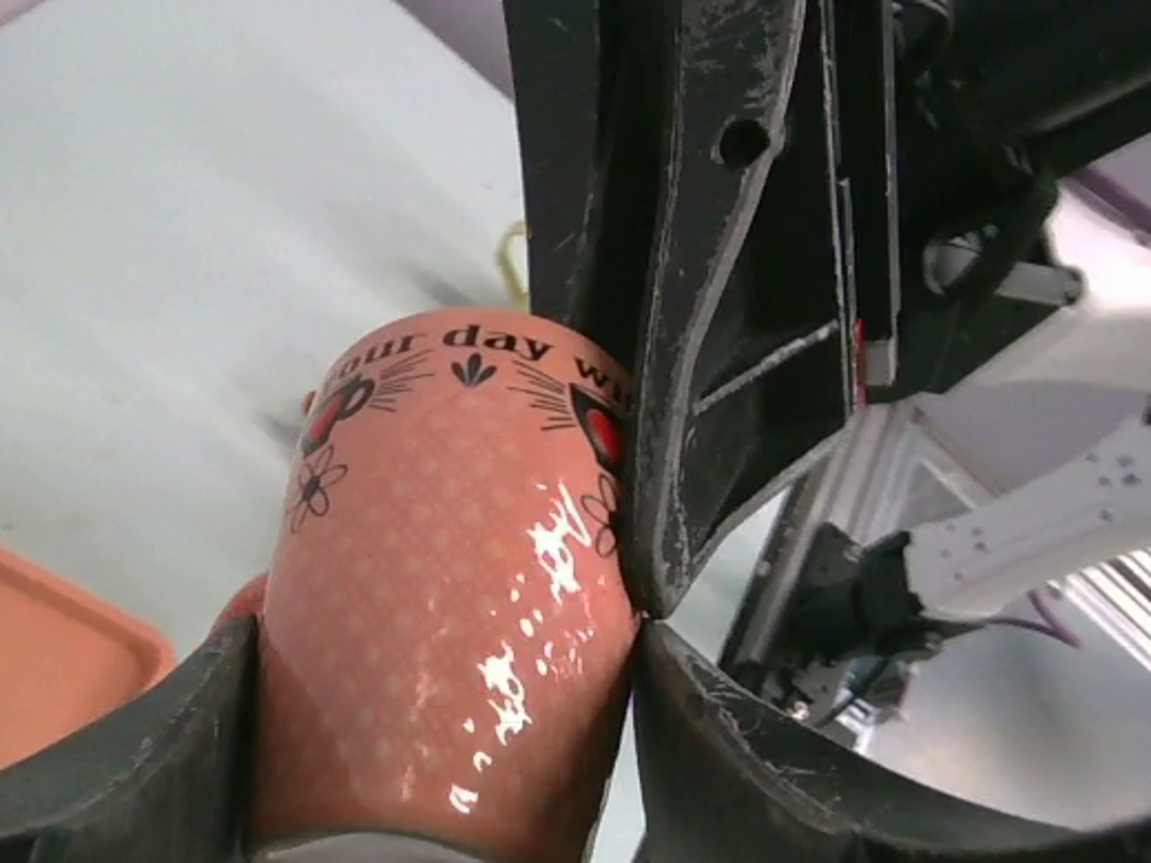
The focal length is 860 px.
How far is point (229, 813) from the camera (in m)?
0.116
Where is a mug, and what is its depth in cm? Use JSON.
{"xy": [448, 620], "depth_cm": 11.2}
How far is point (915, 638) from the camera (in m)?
0.610
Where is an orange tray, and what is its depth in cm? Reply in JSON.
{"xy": [29, 658], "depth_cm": 46.5}
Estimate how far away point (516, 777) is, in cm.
10.9
